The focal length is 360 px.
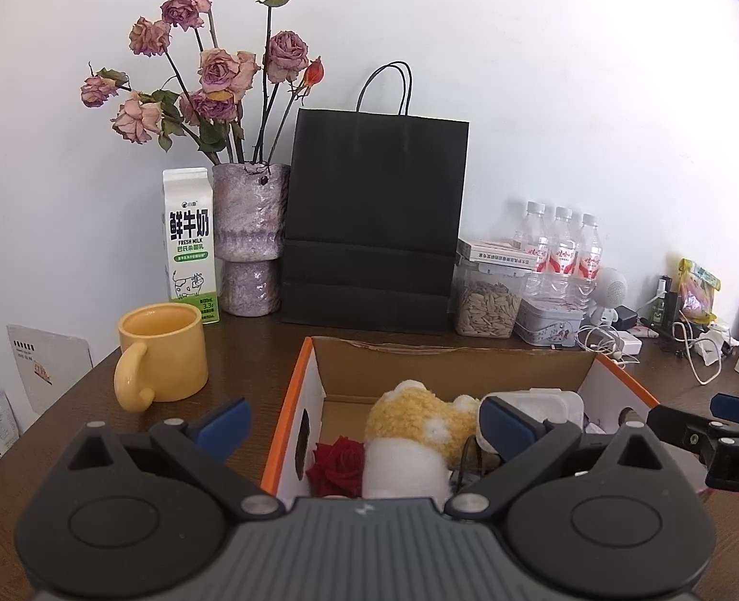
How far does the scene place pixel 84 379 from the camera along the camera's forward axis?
321 millimetres

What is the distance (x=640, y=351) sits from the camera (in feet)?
1.782

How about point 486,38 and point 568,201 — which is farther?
point 568,201

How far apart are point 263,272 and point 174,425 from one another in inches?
18.80

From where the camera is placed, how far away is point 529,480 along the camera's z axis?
0.064 m

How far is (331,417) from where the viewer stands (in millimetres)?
333

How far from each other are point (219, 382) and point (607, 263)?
0.744 metres

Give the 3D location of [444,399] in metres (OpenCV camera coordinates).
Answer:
(0.079, 0.104, 0.363)

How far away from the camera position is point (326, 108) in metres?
0.551

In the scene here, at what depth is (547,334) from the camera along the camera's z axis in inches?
21.01

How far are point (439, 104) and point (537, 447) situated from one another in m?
0.613

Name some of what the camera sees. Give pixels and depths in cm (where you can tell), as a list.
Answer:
- yellow plush toy [416, 409]: 22.5 cm
- yellow mug [159, 354]: 29.7 cm
- black paper bag [375, 221]: 51.1 cm
- wooden table [253, 346]: 45.9 cm
- cardboard box [315, 375]
- red rose [339, 464]: 23.0 cm

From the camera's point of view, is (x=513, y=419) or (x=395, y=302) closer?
(x=513, y=419)

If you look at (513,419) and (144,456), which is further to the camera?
(513,419)

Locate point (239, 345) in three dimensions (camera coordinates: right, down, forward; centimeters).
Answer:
(-17.6, 6.0, 45.9)

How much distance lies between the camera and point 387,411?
22.8 centimetres

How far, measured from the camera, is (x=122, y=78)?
0.383m

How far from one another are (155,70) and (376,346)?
683 millimetres
